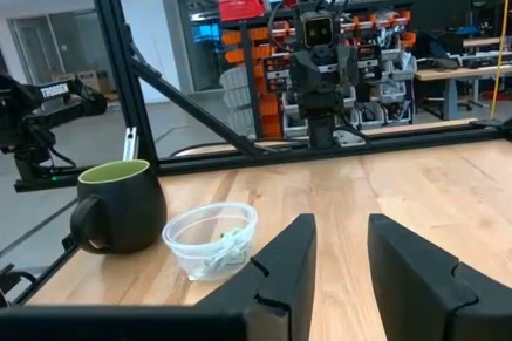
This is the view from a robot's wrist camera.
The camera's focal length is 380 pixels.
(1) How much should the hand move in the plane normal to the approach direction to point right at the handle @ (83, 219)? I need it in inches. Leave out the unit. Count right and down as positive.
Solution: -10.0, 5.9
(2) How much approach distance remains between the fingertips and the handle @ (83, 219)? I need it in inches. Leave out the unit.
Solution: 10.7
